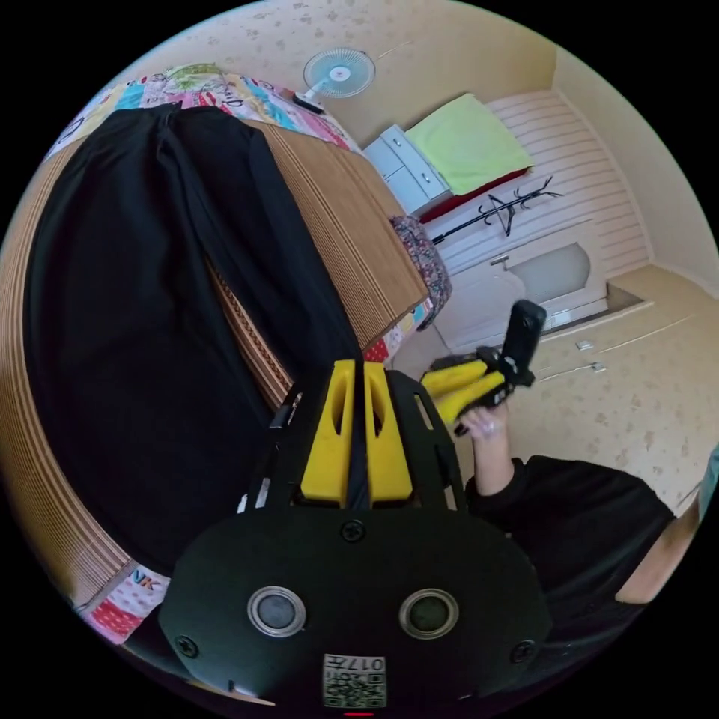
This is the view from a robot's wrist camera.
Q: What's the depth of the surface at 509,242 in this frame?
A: About 1.48 m
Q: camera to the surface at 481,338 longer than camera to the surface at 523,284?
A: Yes
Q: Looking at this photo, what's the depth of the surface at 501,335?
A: About 2.02 m
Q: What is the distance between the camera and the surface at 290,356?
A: About 0.26 m
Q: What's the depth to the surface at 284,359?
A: About 0.26 m
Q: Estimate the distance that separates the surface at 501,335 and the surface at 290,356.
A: About 2.41 m
